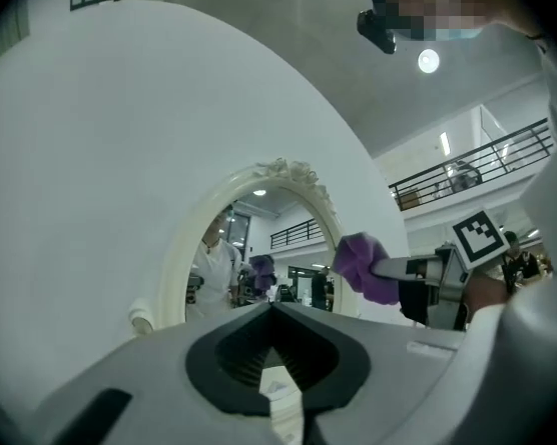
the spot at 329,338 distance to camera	59 millimetres
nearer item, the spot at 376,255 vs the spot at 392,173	The spot at 376,255
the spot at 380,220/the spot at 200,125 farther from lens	The spot at 380,220
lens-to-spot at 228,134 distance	348 millimetres
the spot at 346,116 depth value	3827 millimetres
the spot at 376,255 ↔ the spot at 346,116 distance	5145 millimetres
